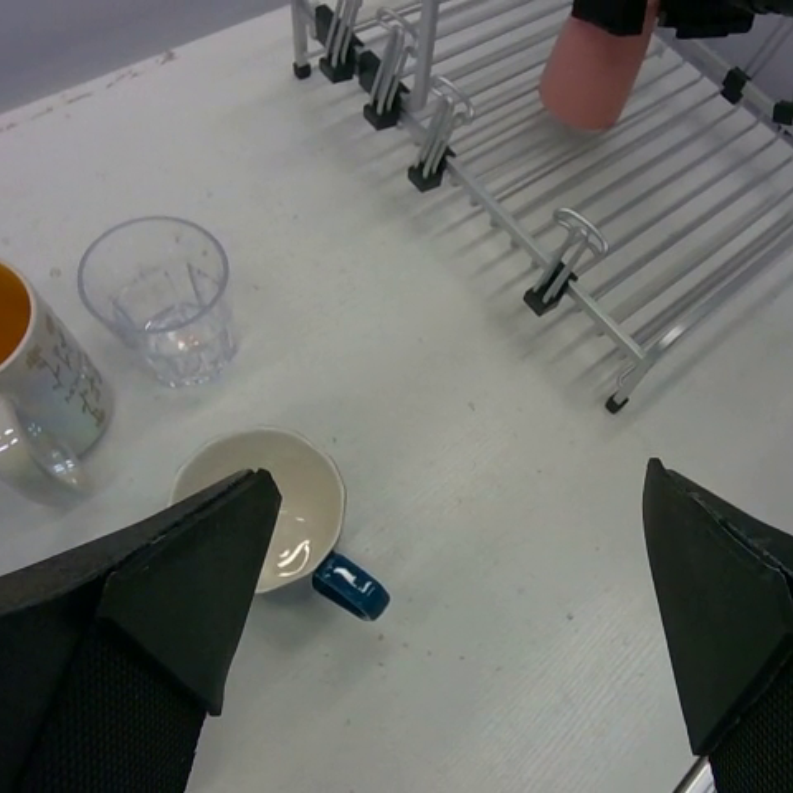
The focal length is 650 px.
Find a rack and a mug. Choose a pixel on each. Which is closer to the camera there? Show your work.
Rack: at (650, 218), depth: about 58.1 cm
Mug: at (30, 403), depth: about 33.6 cm
Comparison: 33.6 < 58.1
Answer: mug
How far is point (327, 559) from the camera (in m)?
0.31
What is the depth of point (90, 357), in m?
0.40
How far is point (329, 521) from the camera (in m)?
0.32
